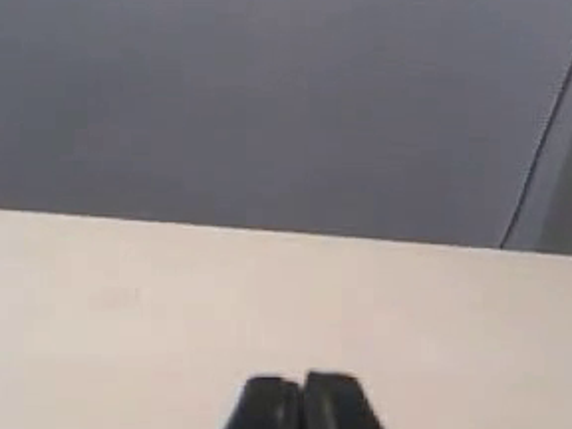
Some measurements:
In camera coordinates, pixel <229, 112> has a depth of 93 centimeters.
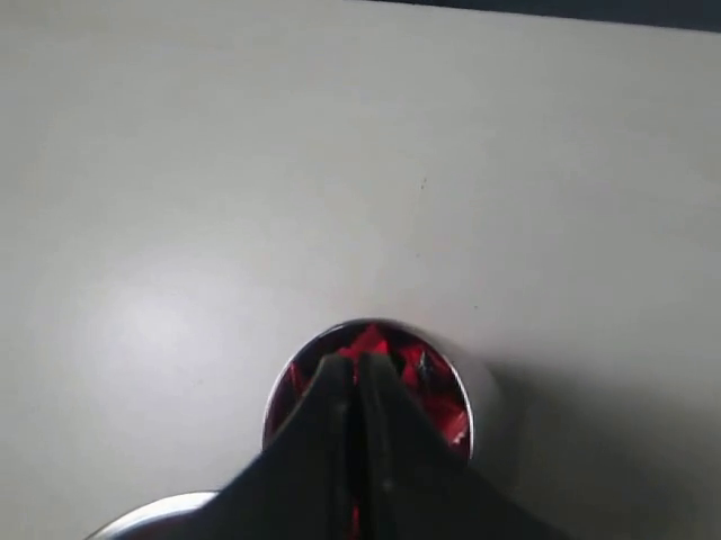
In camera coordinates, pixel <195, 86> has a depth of 36 centimeters.
